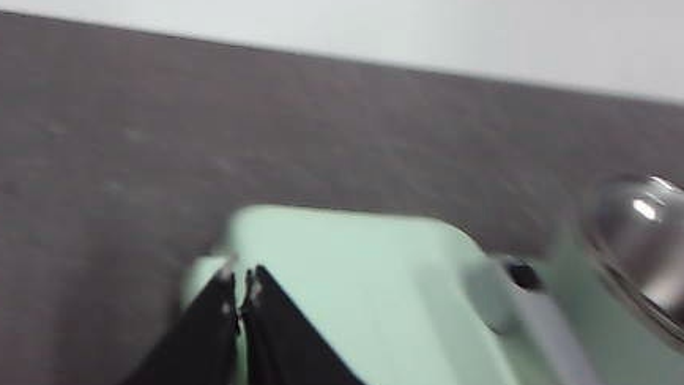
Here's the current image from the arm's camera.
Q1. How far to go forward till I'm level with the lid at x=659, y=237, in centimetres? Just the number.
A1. 29.3

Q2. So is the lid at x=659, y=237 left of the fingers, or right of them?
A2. right

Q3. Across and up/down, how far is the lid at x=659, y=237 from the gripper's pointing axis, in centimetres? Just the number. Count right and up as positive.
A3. 26.1, -15.7

